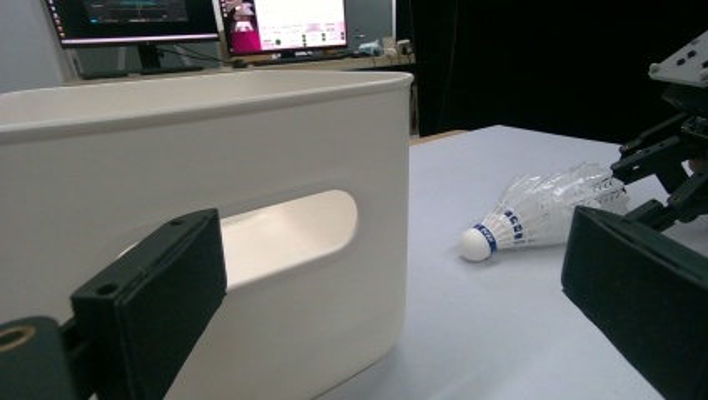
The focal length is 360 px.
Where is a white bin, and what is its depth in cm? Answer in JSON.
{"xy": [274, 145], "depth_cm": 11.8}
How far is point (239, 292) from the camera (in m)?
0.129
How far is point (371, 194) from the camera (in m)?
0.149
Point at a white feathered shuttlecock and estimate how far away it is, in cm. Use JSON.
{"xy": [530, 219], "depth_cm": 28.8}
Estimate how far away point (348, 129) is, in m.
0.132
